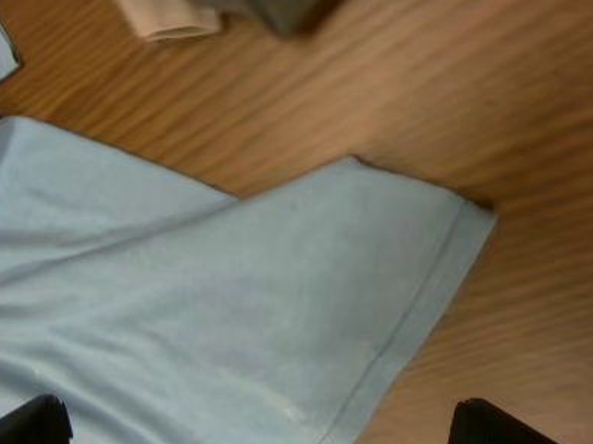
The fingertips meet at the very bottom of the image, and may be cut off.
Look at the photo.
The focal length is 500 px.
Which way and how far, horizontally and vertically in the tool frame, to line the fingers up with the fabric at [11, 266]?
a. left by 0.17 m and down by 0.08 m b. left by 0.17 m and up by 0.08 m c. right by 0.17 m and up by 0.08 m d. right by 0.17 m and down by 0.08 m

a. left by 0.17 m and down by 0.08 m

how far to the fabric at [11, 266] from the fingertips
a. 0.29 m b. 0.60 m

a. 0.29 m

